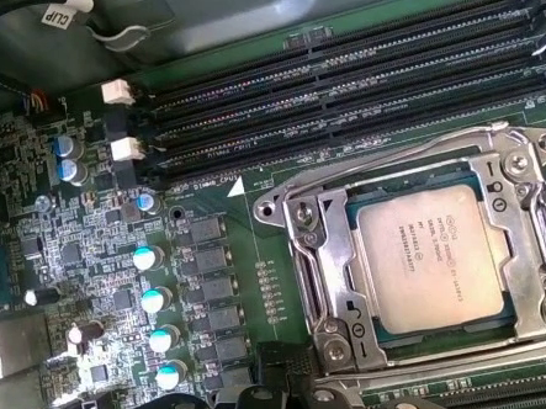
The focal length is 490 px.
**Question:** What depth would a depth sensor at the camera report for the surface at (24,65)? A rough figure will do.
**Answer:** About 157 mm.

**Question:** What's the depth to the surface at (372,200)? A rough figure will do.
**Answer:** About 160 mm.

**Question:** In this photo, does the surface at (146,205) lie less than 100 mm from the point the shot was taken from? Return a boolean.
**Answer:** False

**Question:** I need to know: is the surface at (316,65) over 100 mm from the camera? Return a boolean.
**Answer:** True

